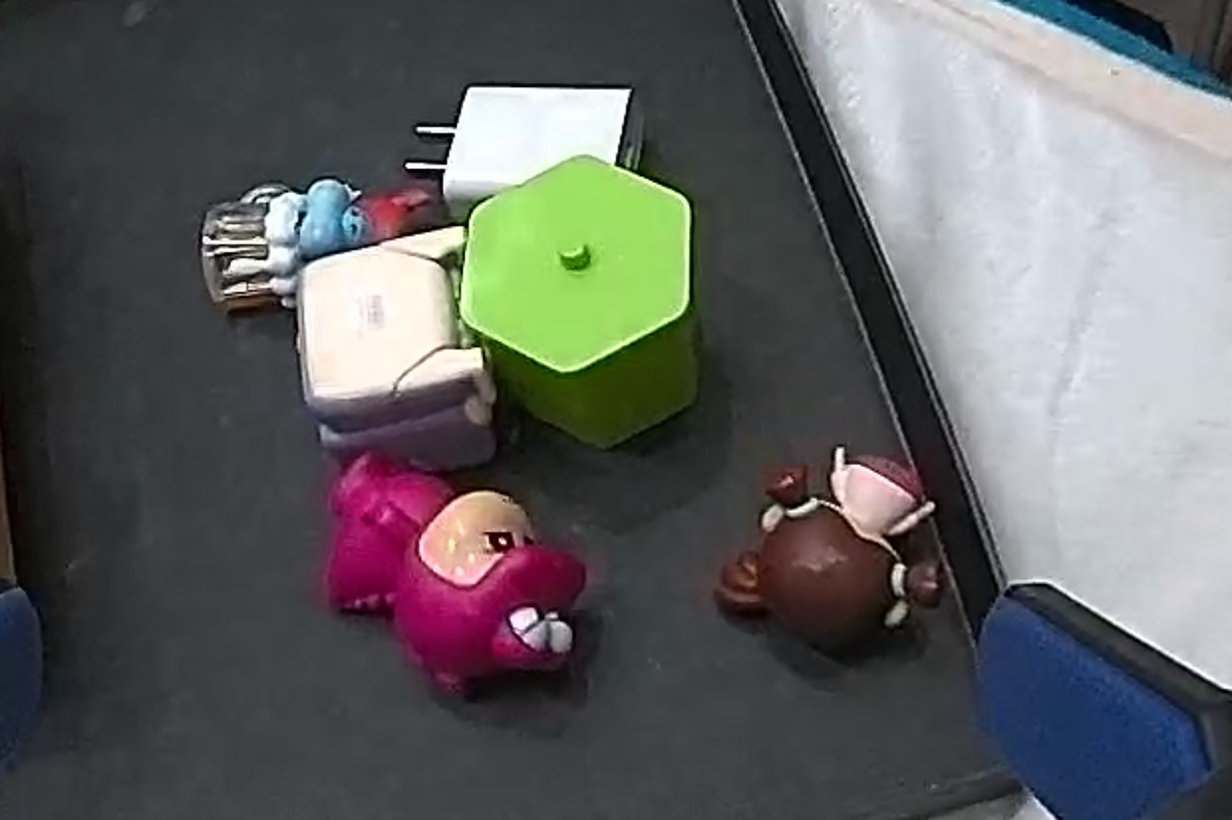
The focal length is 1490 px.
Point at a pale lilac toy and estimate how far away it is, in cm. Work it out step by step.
Location: (396, 370)
Opposite edges: (368, 249), (415, 465)
Span in pixels = sqrt((415 - 368)**2 + (465 - 249)**2) = 221 px
True span ~ 5.1 cm
Depth = focal length * true span / span in pixels = 1490 * 5.1 / 221 = 34.4 cm
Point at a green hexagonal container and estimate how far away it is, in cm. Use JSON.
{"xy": [585, 306], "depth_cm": 31.8}
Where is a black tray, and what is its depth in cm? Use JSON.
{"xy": [267, 793], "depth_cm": 31.3}
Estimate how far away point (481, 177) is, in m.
0.377
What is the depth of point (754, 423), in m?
0.343
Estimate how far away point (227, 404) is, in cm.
37.7
